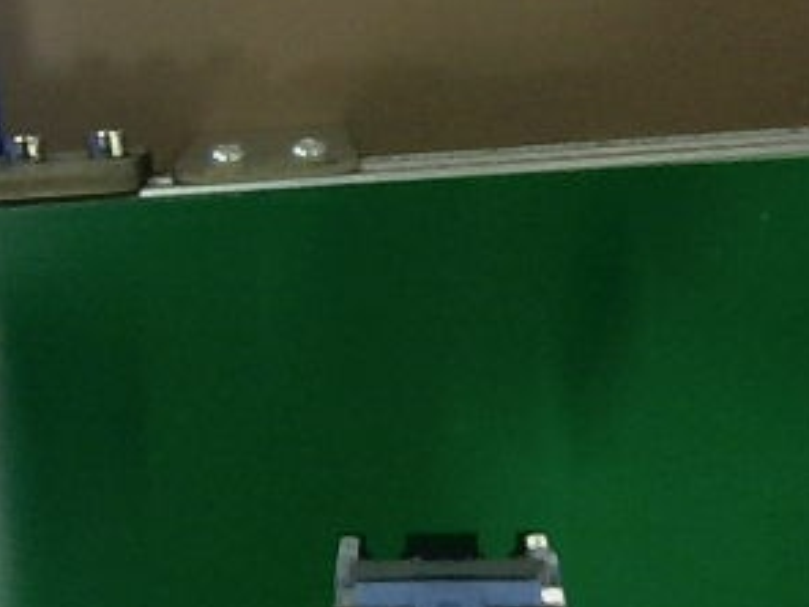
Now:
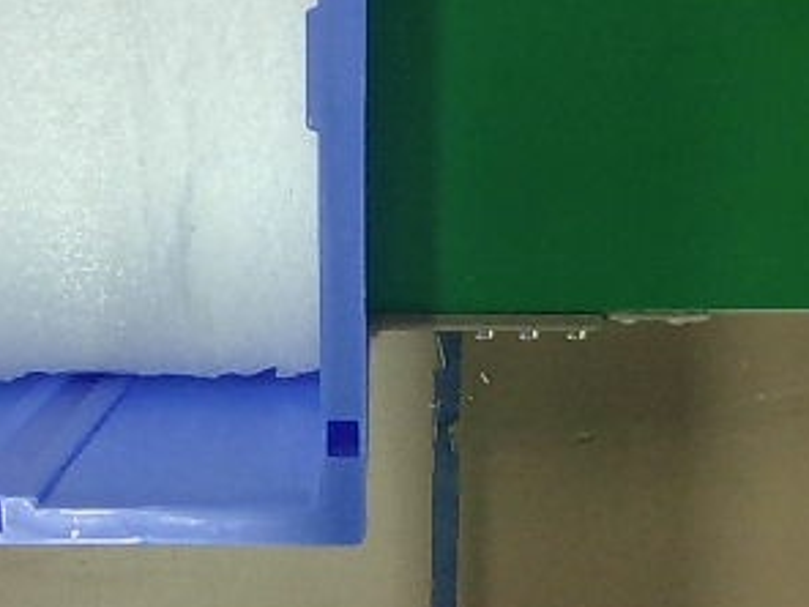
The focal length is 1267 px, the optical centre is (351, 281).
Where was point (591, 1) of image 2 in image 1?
[134, 491]
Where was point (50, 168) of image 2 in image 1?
out of view
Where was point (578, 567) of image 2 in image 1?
out of view
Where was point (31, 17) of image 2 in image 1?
out of view
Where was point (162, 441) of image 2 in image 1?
out of view
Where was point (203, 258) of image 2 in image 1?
out of view
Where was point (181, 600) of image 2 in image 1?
out of view
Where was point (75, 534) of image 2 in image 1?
out of view
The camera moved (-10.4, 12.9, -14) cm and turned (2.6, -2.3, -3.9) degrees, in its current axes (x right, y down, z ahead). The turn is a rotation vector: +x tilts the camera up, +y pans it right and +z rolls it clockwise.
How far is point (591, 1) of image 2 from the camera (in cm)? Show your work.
Same point in image 1: (134, 491)
Lens distortion: small
Corrected for the turn = (134, 491) rotated by (-2.6, 2.3, 3.9) degrees = (169, 535)
Disparity in y = 535 − 1 = 534 px
Pixels from centre = 535 − 281 = 254 px
Depth = (focal length × move down − pixels from centre × move ahead) / disparity = (1267 × 12.9 − 254 × (-14)) / 534 = (16344.3 − (-3556)) / 534 = 19900.3 / 534 = 37.3 cm
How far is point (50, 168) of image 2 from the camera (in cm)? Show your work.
Same point in image 1: out of view, so can't triangulate
Depth ≈ 42.2 cm
